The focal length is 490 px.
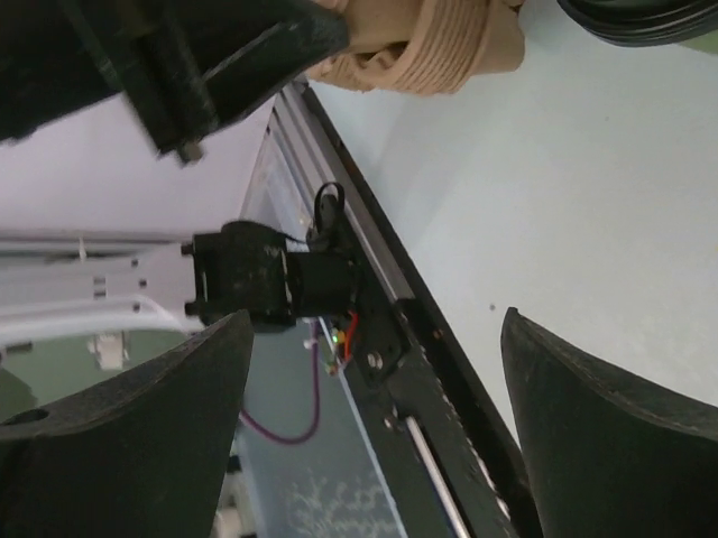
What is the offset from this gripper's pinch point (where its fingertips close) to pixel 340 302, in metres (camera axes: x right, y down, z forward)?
(-0.021, 0.013, 0.292)

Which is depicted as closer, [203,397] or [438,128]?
[203,397]

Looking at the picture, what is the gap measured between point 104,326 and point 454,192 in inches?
10.81

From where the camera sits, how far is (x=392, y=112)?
420 mm

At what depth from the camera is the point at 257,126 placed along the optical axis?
26.43 inches

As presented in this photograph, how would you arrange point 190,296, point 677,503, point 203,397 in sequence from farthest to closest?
point 190,296 → point 203,397 → point 677,503

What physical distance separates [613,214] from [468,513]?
0.754ft

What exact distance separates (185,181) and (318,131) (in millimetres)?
246

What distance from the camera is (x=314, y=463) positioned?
1.784ft

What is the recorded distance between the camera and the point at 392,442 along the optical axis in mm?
413

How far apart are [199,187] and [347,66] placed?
489 mm

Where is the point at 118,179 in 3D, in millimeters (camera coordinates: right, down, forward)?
(-320, -119, 654)

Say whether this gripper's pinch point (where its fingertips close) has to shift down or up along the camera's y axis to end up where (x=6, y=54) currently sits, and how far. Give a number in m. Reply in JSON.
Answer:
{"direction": "up", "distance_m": 0.080}

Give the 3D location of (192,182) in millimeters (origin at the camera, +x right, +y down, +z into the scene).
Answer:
(-237, -124, 699)

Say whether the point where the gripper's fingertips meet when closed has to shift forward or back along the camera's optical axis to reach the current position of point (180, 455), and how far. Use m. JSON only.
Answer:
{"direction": "back", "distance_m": 0.053}

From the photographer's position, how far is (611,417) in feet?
0.254

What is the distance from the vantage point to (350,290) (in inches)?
17.50

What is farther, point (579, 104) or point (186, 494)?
point (579, 104)

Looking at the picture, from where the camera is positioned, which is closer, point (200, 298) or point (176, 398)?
point (176, 398)

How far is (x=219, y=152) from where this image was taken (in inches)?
26.76

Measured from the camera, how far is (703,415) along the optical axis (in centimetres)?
7.3

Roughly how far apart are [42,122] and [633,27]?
0.614 ft

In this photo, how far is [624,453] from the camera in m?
0.074

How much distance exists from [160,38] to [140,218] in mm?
605

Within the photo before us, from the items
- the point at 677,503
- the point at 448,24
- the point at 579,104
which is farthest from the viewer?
the point at 579,104

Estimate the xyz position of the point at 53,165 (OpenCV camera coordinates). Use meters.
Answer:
(-0.377, -0.128, 0.609)

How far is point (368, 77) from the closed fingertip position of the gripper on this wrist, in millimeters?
162
